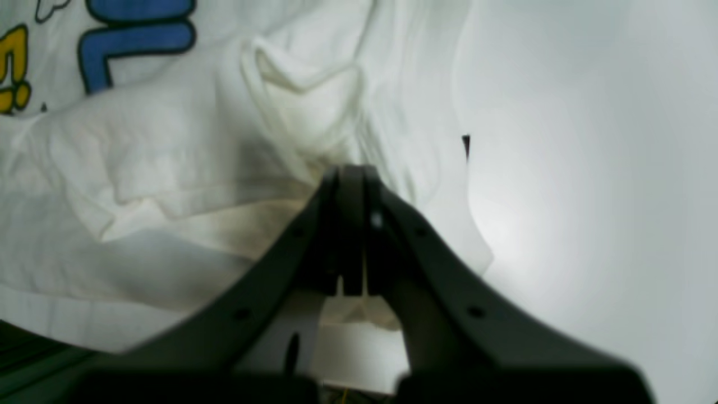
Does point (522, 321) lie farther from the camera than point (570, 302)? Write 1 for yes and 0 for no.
0
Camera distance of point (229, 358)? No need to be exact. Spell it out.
five centimetres
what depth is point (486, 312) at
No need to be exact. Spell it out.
six centimetres
